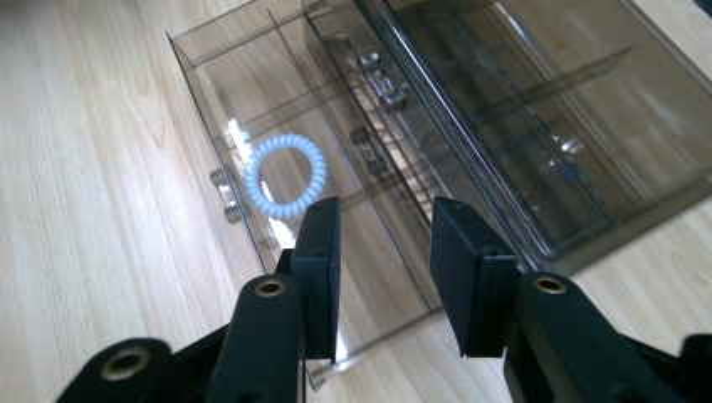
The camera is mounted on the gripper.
Between the surface at x=160, y=212 and the surface at x=41, y=52, the one that comes first in depth is the surface at x=160, y=212.
Going straight from the surface at x=41, y=52 to the surface at x=193, y=172 covers 16 cm.
The depth at the surface at x=418, y=378 is 21 cm.
Of the surface at x=570, y=34 and the surface at x=193, y=172, the one in front from the camera's view is the surface at x=193, y=172.
The estimated depth of the surface at x=88, y=183 from the camera is 25 cm.
Along the camera's viewing axis, the surface at x=209, y=303 is 22 cm out.
